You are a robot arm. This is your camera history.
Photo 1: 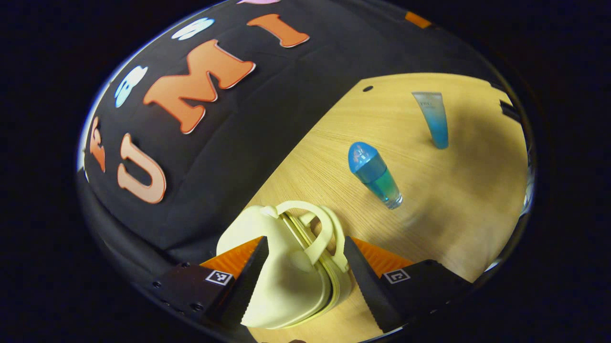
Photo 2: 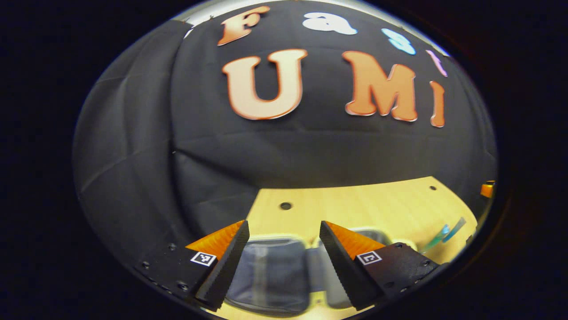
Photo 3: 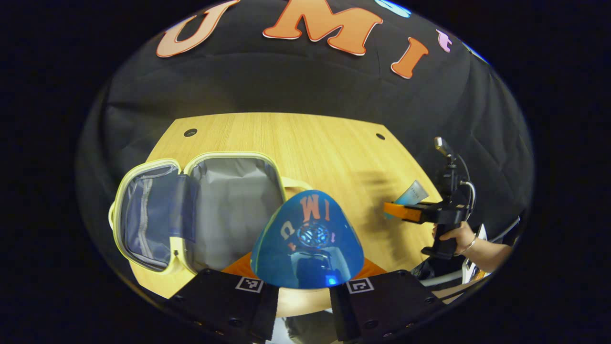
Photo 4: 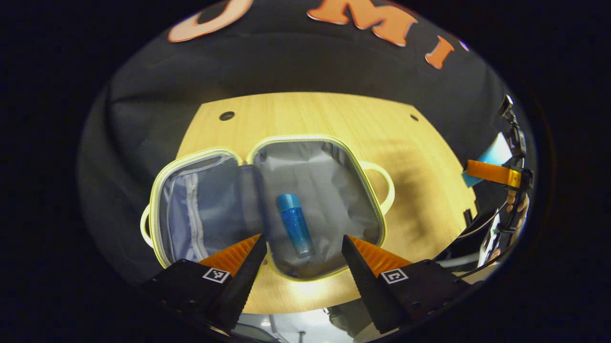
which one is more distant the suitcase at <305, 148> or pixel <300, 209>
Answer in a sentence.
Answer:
In terms of distance to the camera, between the suitcase at <305, 148> and pixel <300, 209> the larger belongs to the suitcase at <305, 148>.
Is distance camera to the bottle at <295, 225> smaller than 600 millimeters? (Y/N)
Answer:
Y
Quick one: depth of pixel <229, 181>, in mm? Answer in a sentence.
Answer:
The depth of pixel <229, 181> is 263 millimeters.
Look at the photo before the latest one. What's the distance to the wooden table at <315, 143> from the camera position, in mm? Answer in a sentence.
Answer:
The distance between the lens and the wooden table at <315, 143> is 521 millimeters.
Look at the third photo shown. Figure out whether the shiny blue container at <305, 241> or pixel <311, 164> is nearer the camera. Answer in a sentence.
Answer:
Of pixel <311, 164> and the shiny blue container at <305, 241>, the one in front from the camera's view is the shiny blue container at <305, 241>.
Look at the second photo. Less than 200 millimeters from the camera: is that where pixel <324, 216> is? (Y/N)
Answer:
N
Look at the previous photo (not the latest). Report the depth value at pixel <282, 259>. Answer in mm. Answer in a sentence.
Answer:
Pixel <282, 259> appears at a camera distance of 71 millimeters.
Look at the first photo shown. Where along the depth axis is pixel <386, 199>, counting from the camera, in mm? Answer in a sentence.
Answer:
Pixel <386, 199> sits 204 millimeters from the camera.
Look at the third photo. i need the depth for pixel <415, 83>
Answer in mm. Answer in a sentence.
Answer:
Pixel <415, 83> lies at roughly 495 millimeters from the camera.
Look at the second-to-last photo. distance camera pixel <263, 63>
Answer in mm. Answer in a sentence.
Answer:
The depth of pixel <263, 63> is 384 millimeters.
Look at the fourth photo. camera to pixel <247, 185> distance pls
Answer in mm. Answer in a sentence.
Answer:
The camera depth at pixel <247, 185> is 247 millimeters.
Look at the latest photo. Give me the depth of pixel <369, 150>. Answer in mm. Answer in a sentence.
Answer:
From where the picture was taken, pixel <369, 150> is about 411 millimeters away.
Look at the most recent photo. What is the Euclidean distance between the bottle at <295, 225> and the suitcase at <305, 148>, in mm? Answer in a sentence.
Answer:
The bottle at <295, 225> and the suitcase at <305, 148> sit about 186 millimeters from each other.
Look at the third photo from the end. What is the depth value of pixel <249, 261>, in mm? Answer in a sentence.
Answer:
The camera sees pixel <249, 261> at a depth of 252 millimeters.
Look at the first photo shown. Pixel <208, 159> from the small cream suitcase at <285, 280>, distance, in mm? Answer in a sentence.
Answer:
Pixel <208, 159> and the small cream suitcase at <285, 280> sit about 557 millimeters from each other.
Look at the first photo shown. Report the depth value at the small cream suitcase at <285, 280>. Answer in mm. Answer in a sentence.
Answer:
The estimated depth of the small cream suitcase at <285, 280> from the camera is 143 millimeters.
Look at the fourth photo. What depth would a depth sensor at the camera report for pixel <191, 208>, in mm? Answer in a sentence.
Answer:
From where the picture was taken, pixel <191, 208> is about 234 millimeters away.
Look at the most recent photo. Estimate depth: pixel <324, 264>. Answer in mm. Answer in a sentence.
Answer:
The distance between the lens and pixel <324, 264> is 224 millimeters.
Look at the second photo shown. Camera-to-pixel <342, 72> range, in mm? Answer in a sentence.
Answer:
Pixel <342, 72> has a depth from the camera of 356 millimeters.
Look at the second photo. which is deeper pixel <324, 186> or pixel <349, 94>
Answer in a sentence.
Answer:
In terms of distance to the camera, between pixel <324, 186> and pixel <349, 94> the larger belongs to pixel <324, 186>.
